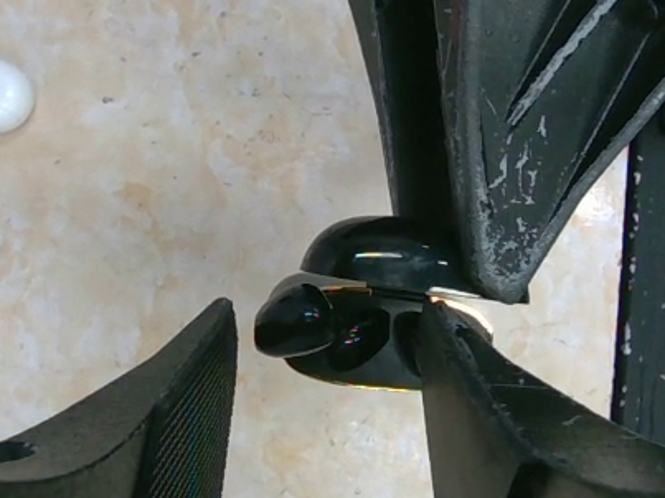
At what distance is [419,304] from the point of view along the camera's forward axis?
0.150m

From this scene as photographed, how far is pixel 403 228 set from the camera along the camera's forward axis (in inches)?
5.96

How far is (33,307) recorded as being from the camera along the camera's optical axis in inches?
14.96

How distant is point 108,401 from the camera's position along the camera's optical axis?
0.307ft

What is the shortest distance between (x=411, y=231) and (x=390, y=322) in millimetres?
20

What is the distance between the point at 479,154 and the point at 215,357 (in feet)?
0.214

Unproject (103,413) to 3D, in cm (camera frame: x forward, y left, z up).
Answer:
(8.9, 2.8, -2.0)

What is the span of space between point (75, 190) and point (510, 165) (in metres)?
0.304

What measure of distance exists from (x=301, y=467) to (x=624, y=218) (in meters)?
0.231

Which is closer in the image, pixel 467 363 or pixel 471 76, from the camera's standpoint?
pixel 467 363

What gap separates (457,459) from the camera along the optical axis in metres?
0.099

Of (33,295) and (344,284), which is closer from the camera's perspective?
(344,284)

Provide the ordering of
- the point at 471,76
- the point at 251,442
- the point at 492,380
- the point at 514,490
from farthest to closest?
1. the point at 251,442
2. the point at 471,76
3. the point at 492,380
4. the point at 514,490

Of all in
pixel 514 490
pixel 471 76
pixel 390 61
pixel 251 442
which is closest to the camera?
pixel 514 490

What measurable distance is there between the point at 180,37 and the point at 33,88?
3.43 inches

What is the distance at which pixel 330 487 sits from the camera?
0.379 m

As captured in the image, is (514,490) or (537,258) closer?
(514,490)

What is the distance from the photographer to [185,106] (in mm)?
402

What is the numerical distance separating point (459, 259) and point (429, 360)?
0.031m

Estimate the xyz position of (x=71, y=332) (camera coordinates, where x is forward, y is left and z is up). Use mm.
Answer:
(380, 139, -44)

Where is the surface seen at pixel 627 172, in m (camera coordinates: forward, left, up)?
(0.417, -0.173, 0.045)

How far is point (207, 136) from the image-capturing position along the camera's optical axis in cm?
40.1

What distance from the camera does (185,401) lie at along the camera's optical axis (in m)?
0.096
